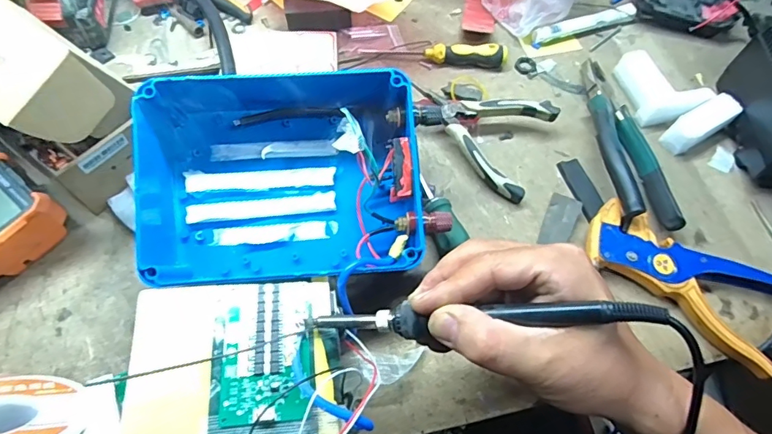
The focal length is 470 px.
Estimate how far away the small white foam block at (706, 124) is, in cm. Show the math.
Edges: (663, 147), (736, 100)
True size parallel to the image plane ≈ 8.7 cm
Size in pixels = sqrt((736 - 663)^2 + (147 - 100)^2) = 87 px
Distance = focal length * true size / size in pixels = 470 * 8.7 / 87 = 47.0 cm
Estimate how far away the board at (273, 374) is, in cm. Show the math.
Edges: (257, 285), (269, 423)
True size parallel to the image plane ≈ 8.9 cm
Size in pixels = sqrt((269 - 257)^2 + (423 - 285)^2) = 139 px
Distance = focal length * true size / size in pixels = 470 * 8.9 / 139 = 30.1 cm
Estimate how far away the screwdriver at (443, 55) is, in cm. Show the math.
Edges: (363, 53), (508, 53)
True size parallel to the image plane ≈ 15.7 cm
Size in pixels = 508 - 363 = 145 px
Distance = focal length * true size / size in pixels = 470 * 15.7 / 145 = 50.9 cm
